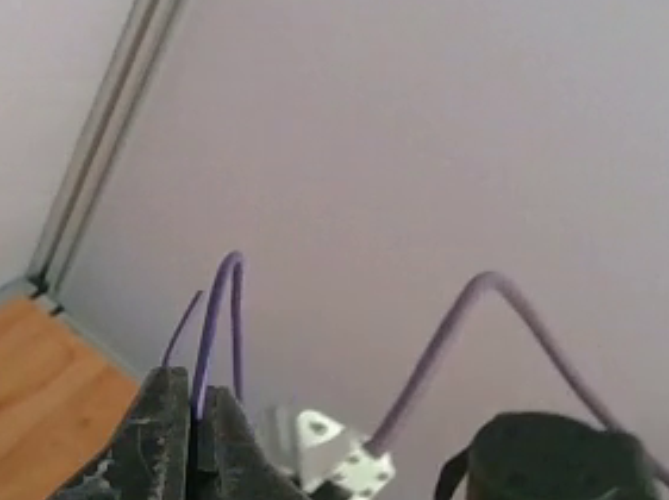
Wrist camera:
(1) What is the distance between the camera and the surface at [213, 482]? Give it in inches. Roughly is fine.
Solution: about 4 inches
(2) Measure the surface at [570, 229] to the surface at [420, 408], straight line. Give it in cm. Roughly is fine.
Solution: about 22 centimeters
